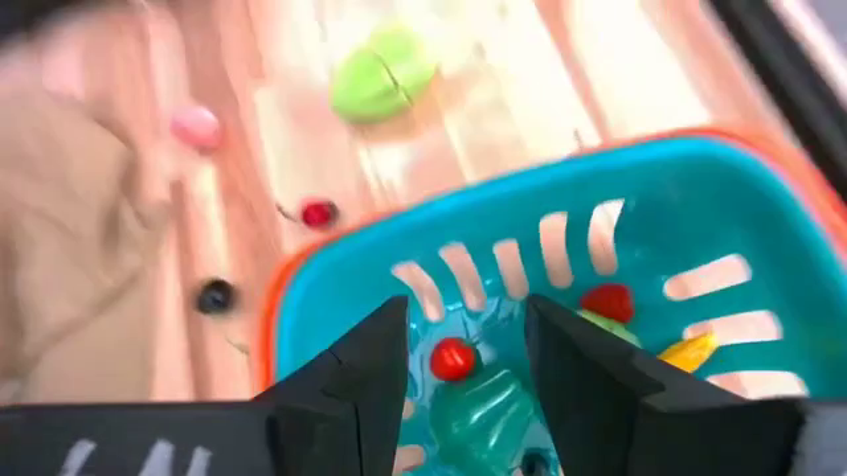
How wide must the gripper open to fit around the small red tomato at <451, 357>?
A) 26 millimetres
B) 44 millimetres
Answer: A
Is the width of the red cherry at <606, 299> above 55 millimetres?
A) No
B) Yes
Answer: A
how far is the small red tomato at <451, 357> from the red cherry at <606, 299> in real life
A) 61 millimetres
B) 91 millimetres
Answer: B
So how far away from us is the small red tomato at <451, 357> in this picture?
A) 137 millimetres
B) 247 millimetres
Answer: B
